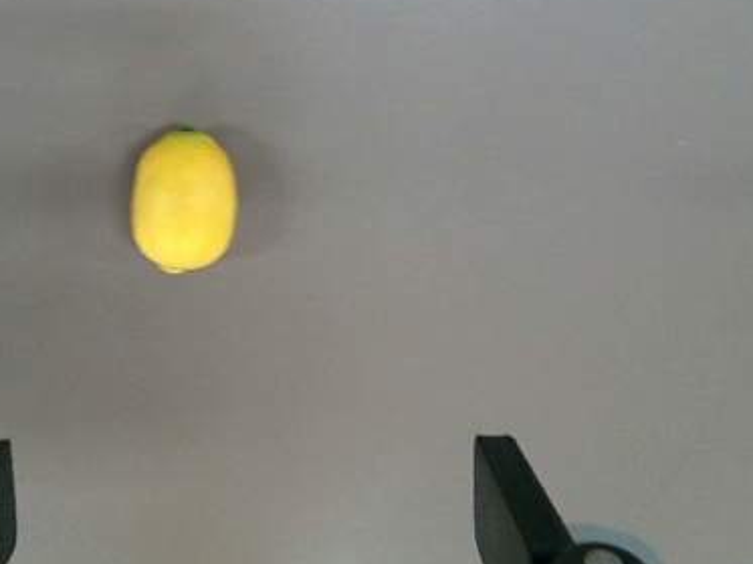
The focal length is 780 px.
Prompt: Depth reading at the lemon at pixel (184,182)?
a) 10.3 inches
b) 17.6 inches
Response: b)

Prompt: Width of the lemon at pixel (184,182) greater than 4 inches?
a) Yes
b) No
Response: b)

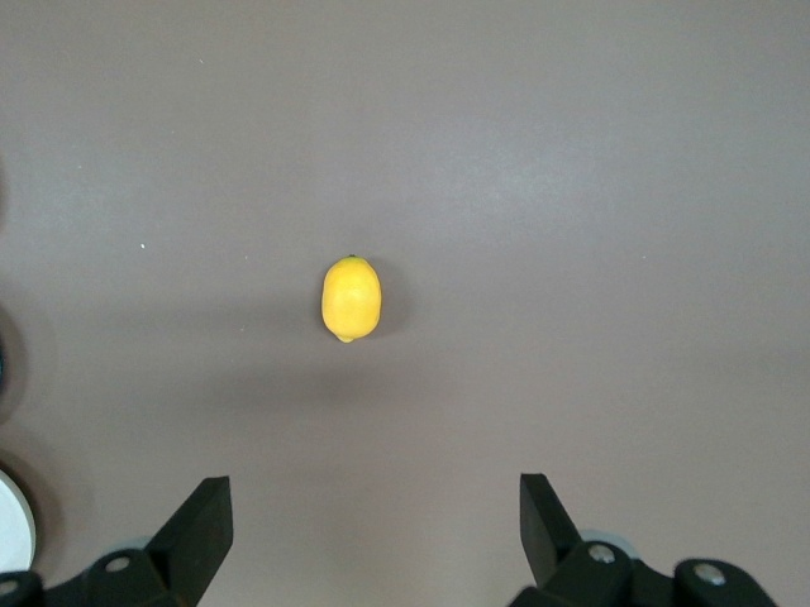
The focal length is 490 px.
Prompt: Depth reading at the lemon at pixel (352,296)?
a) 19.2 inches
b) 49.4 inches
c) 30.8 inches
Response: a)

